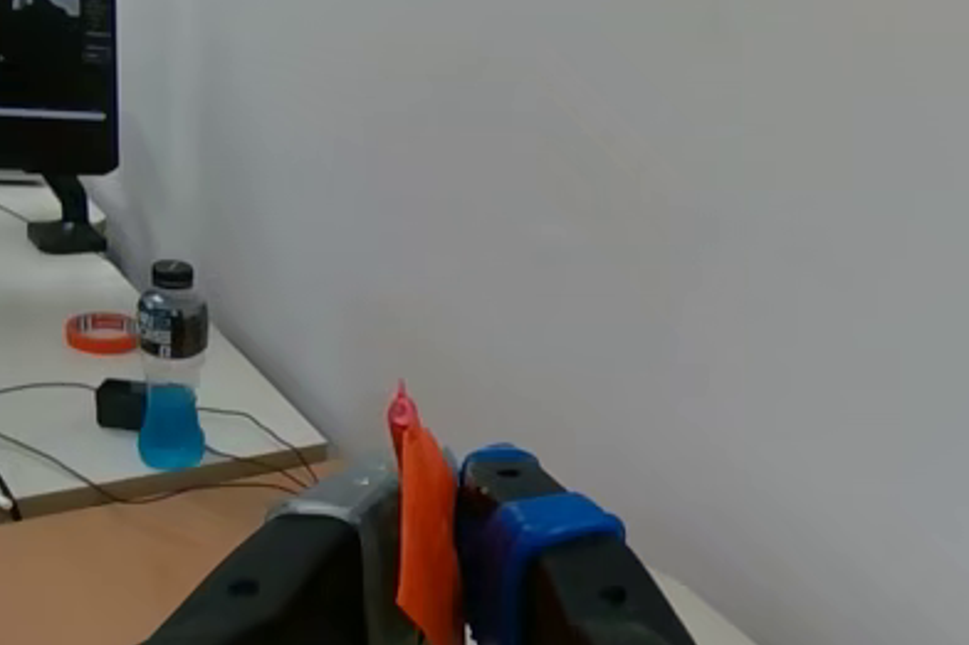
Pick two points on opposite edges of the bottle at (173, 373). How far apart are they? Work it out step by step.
Real size ≈ 22.4 cm
Endpoints: (173, 260), (173, 468)
Size in pixels = 468 - 260 = 208 px
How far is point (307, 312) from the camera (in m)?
1.147
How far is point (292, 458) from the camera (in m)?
1.102
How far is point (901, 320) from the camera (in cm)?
58.6
